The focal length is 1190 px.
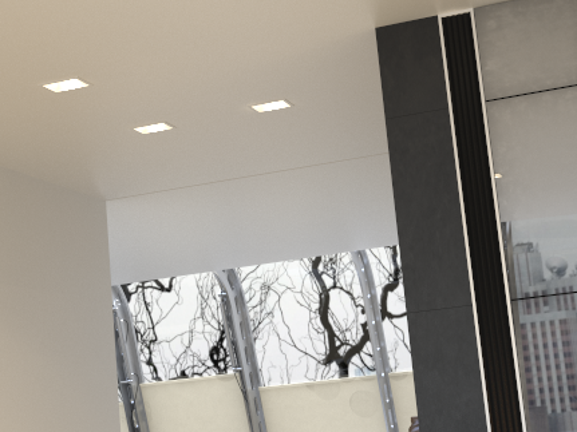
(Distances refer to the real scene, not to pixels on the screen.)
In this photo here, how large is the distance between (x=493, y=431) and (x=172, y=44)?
7.27 feet

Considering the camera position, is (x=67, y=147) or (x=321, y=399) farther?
(x=321, y=399)

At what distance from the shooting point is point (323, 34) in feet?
17.8

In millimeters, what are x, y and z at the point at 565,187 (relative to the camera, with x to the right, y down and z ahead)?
(1170, -119, 5016)

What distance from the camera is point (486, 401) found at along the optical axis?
499 cm

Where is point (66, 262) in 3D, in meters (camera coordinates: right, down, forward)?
(-1.47, 0.31, 7.84)

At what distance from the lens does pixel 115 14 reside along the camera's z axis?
16.2 ft

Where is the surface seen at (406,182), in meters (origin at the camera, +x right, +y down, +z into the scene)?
(0.52, -0.15, 5.25)

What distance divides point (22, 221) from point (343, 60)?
260 centimetres

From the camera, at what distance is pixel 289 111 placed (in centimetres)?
665

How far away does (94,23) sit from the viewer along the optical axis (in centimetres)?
503

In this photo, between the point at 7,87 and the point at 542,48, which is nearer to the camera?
the point at 542,48

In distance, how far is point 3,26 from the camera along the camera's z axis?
195 inches

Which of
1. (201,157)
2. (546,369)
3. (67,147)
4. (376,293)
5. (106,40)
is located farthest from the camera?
(376,293)

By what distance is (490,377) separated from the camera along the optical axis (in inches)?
197

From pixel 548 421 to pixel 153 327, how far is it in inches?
372

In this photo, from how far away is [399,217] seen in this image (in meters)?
5.24

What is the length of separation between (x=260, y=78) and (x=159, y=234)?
4.22 meters

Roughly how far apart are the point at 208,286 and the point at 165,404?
1.55 m

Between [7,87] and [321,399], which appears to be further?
[321,399]

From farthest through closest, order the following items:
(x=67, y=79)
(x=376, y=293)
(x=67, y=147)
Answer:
(x=376, y=293) → (x=67, y=147) → (x=67, y=79)

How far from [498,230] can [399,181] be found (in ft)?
1.62

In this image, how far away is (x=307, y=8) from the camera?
5.09m
